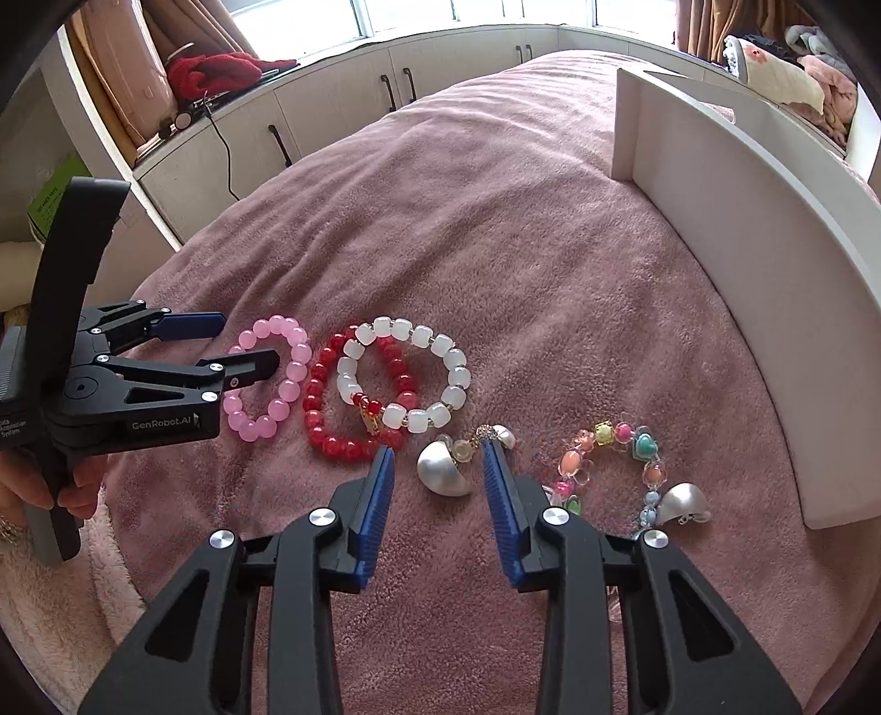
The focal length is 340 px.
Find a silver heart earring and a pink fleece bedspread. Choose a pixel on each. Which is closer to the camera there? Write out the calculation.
Silver heart earring: pixel (439, 472), depth ≈ 13.0 cm
Pink fleece bedspread: pixel (475, 214), depth ≈ 19.9 cm
Compare the depths: 13.0 < 19.9
Closer: silver heart earring
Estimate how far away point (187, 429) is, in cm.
11.0
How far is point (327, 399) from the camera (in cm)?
16.3
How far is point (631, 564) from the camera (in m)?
0.06
